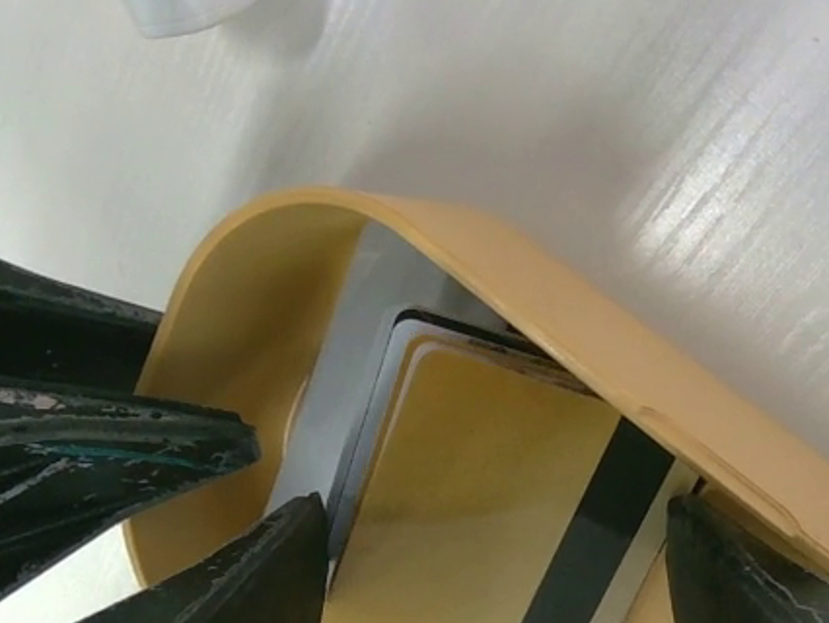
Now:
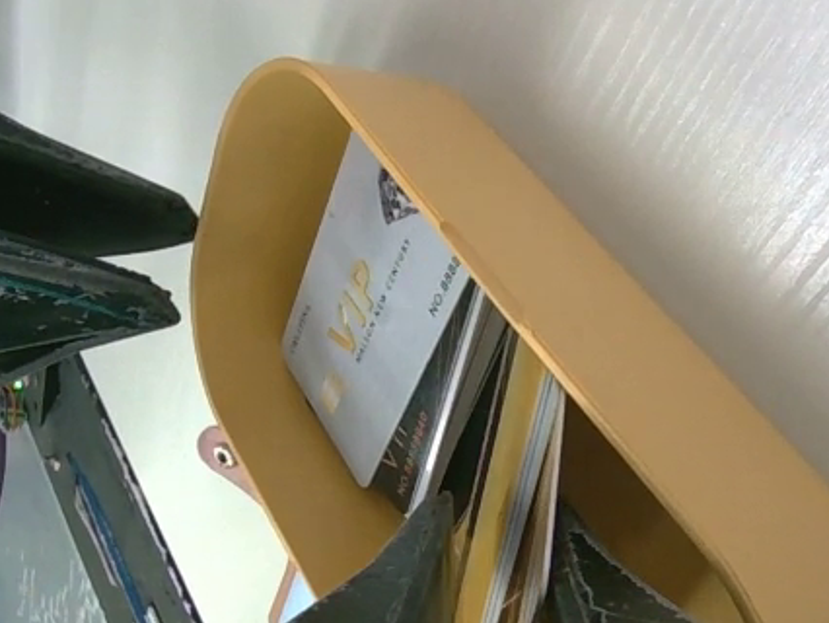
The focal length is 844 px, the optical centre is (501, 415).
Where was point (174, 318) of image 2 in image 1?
moved
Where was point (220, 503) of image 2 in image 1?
out of view
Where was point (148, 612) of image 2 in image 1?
out of view
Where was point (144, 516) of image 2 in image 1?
out of view
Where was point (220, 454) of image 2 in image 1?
out of view
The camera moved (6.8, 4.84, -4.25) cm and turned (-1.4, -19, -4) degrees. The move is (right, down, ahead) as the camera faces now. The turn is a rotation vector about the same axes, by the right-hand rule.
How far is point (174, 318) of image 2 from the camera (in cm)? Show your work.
Same point in image 1: it moved, so can't triangulate
Depth by eye ≈ 20.3 cm
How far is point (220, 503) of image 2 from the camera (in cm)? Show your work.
Same point in image 1: out of view, so can't triangulate
Depth by eye ≈ 34.7 cm
